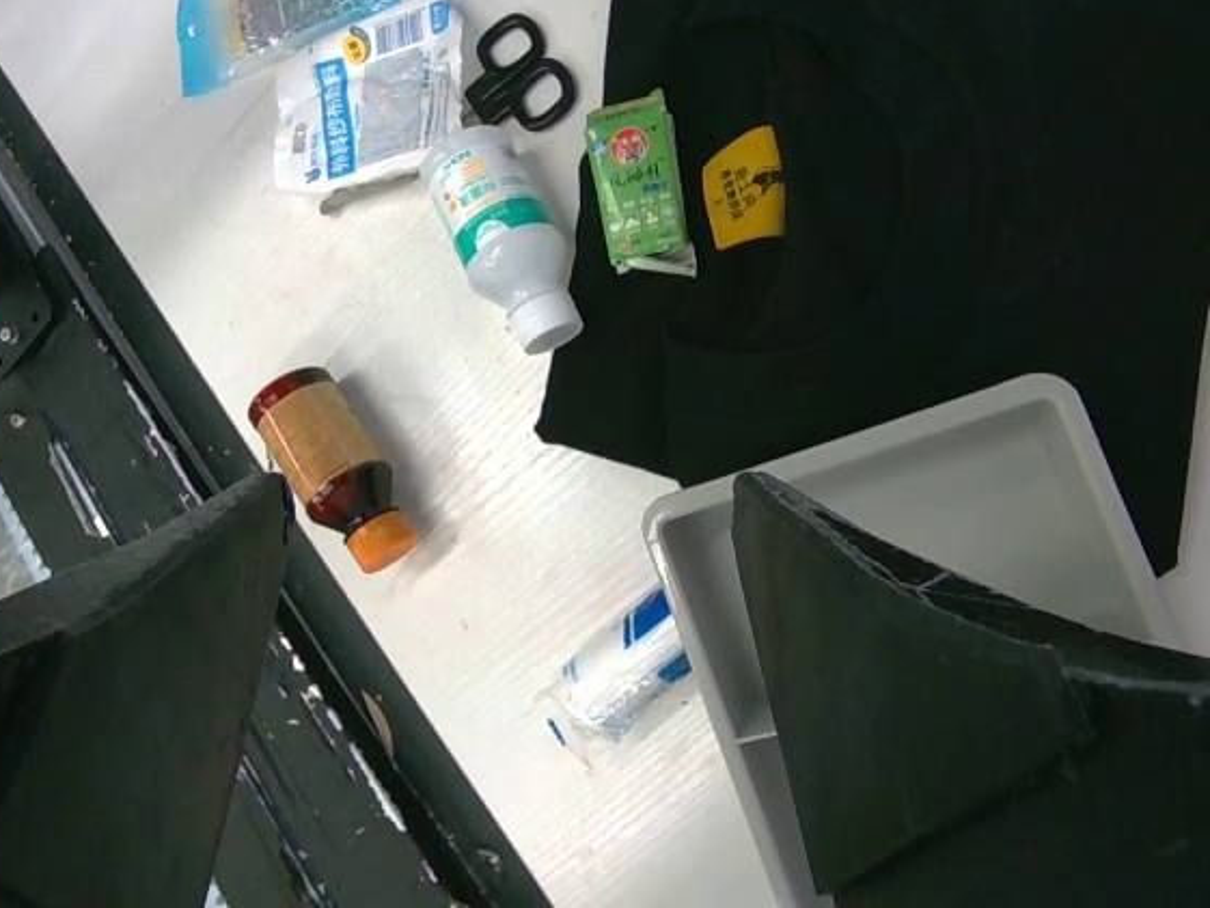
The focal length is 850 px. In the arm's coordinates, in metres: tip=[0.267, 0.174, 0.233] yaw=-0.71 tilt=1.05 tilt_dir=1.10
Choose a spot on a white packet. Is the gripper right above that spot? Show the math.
White packet: at (369, 98)
Spot straight below the gripper: (683, 490)
Error right in the picture ≈ -0.159 m
Error up in the picture ≈ 0.194 m
Picture right, in the arm's axes = (cos(yaw), sin(yaw)) = (cos(-0.71), sin(-0.71)) = (0.758, -0.652)
Picture up, in the arm's axes = (-sin(yaw), cos(yaw)) = (0.652, 0.758)
Move = error right × picture right + error up × picture up = -0.159 × (0.758, -0.652) + 0.194 × (0.652, 0.758) = (0.006, 0.251) m
Target = tip + move = (0.267, 0.174) + (0.006, 0.251) = (0.273, 0.425) m
Distance to move = √(0.006² + 0.251²) = 0.251 m
Lined up (within 0.02 m)? 0.251 ≥ 0.02, so no
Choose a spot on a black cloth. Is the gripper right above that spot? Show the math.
Black cloth: at (967, 54)
Spot straight below the gripper: (683, 490)
Error right in the picture ≈ 0.102 m
Error up in the picture ≈ 0.159 m
Picture right, in the arm's axes = (cos(yaw), sin(yaw)) = (cos(-0.71), sin(-0.71)) = (0.758, -0.652)
Picture up, in the arm's axes = (-sin(yaw), cos(yaw)) = (0.652, 0.758)
Move = error right × picture right + error up × picture up = 0.102 × (0.758, -0.652) + 0.159 × (0.652, 0.758) = (0.181, 0.054) m
Target = tip + move = (0.267, 0.174) + (0.181, 0.054) = (0.448, 0.228) m
Distance to move = √(0.181² + 0.054²) = 0.189 m
Lined up (within 0.02 m)? 0.189 ≥ 0.02, so no
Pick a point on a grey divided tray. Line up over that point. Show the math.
Grey divided tray: at (991, 482)
Spot straight below the gripper: (683, 490)
Error right in the picture ≈ 0.102 m
Error up in the picture ≈ 0.003 m
Picture right, in the arm's axes = (cos(yaw), sin(yaw)) = (cos(-0.71), sin(-0.71)) = (0.758, -0.652)
Picture up, in the arm's axes = (-sin(yaw), cos(yaw)) = (0.652, 0.758)
Move = error right × picture right + error up × picture up = 0.102 × (0.758, -0.652) + 0.003 × (0.652, 0.758) = (0.079, -0.064) m
Target = tip + move = (0.267, 0.174) + (0.079, -0.064) = (0.346, 0.110) m
Distance to move = √(0.079² + (-0.064)²) = 0.102 m
Lined up to begin with (within 0.02 m)? 0.102 ≥ 0.02, so no
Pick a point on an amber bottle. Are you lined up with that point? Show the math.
Amber bottle: at (326, 454)
Spot straight below the gripper: (683, 490)
Error right in the picture ≈ -0.168 m
Error up in the picture ≈ 0.018 m
Picture right, in the arm's axes = (cos(yaw), sin(yaw)) = (cos(-0.71), sin(-0.71)) = (0.758, -0.652)
Picture up, in the arm's axes = (-sin(yaw), cos(yaw)) = (0.652, 0.758)
Move = error right × picture right + error up × picture up = -0.168 × (0.758, -0.652) + 0.018 × (0.652, 0.758) = (-0.116, 0.123) m
Target = tip + move = (0.267, 0.174) + (-0.116, 0.123) = (0.151, 0.297) m
Distance to move = √((-0.116)² + 0.123²) = 0.169 m
Lined up (within 0.02 m)? 0.169 ≥ 0.02, so no
